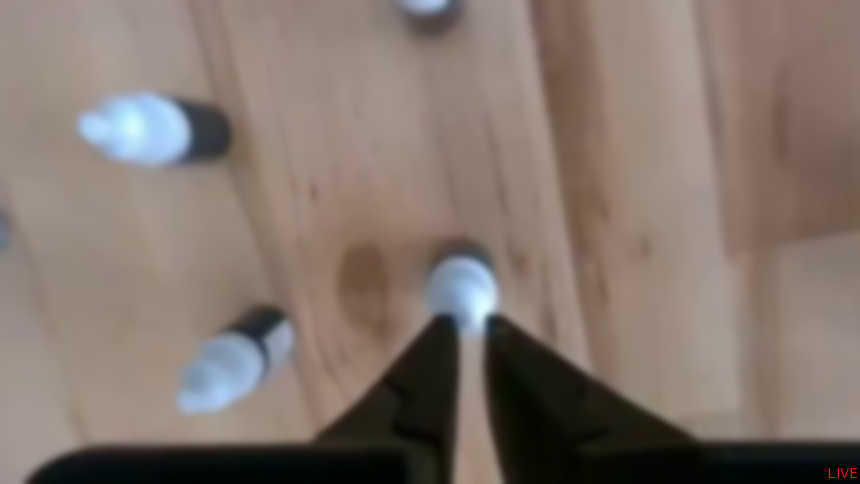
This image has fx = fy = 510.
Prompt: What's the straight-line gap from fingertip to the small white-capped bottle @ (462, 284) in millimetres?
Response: 36 mm

